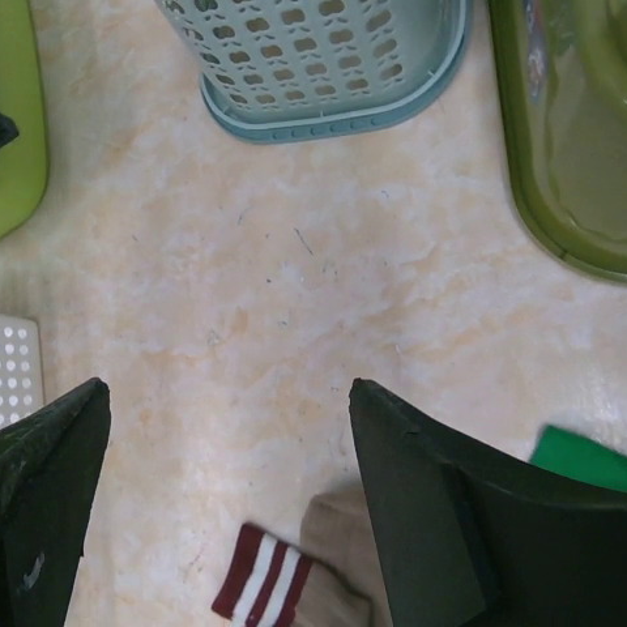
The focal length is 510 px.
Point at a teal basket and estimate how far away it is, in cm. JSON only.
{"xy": [295, 71], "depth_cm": 33.4}
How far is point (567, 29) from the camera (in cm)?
20.7
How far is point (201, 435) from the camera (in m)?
0.394
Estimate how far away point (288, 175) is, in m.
0.391
